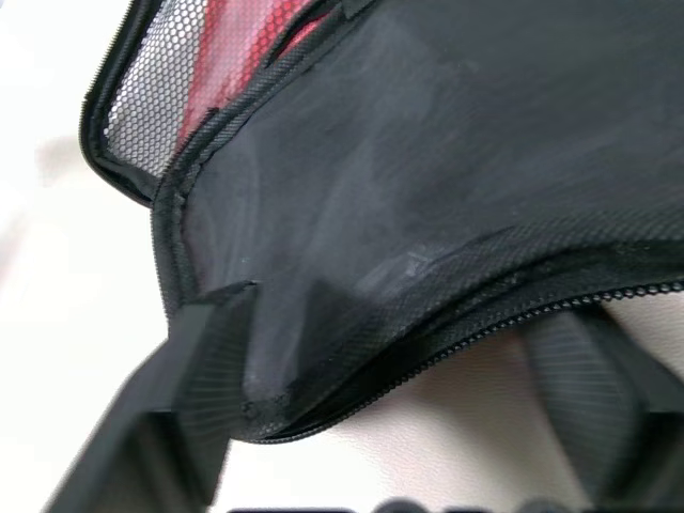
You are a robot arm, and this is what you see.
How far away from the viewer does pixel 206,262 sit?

The scene depth at pixel 206,262 is 14.8 centimeters.

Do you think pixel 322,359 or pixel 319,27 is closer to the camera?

For pixel 322,359 versus pixel 319,27, closer to the camera is pixel 322,359.

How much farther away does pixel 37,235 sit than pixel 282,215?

From the viewpoint, pixel 37,235 is farther than pixel 282,215 by approximately 9.9 centimeters.

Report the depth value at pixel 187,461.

The camera sees pixel 187,461 at a depth of 6.6 centimeters.

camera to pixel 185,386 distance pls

Pixel 185,386 is at a depth of 6.5 centimeters.

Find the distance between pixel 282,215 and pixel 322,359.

The segment joining pixel 282,215 and pixel 322,359 has a length of 5.7 centimeters.

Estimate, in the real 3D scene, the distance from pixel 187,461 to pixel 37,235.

The estimated distance from pixel 37,235 to pixel 187,461 is 23.1 centimeters.

